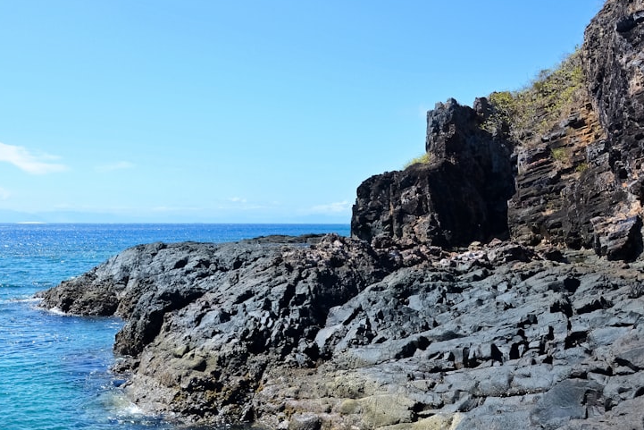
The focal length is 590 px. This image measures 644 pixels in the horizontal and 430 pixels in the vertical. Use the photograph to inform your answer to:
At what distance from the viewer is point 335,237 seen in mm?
33357

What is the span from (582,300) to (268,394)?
10.4 m

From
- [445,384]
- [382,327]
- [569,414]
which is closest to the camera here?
[569,414]

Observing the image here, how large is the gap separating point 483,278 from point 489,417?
1133cm

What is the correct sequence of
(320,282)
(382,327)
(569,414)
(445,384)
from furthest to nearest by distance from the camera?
(320,282), (382,327), (445,384), (569,414)

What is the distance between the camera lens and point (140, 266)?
41849 millimetres

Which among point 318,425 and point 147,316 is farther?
point 147,316

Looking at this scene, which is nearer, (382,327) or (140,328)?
(382,327)

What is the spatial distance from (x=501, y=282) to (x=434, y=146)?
28.6 meters

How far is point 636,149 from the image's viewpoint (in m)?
28.2

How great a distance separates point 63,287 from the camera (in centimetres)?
4438

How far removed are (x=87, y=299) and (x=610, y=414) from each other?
36.9 metres

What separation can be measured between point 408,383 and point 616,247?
549 inches

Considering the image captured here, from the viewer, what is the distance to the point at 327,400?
1824 centimetres

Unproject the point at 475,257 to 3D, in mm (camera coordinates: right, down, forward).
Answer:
(7502, 2111, 29973)

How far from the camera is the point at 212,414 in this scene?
19.4 metres

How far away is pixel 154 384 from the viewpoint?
21920 millimetres

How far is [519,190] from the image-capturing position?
124 ft

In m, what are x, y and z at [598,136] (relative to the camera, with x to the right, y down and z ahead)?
(16.00, -4.58, 35.90)

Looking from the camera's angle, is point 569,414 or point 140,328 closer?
point 569,414

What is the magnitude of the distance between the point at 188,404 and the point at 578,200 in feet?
76.0

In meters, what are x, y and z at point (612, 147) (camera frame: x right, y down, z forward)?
(14.44, -3.40, 30.97)

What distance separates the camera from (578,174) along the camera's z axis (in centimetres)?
3488
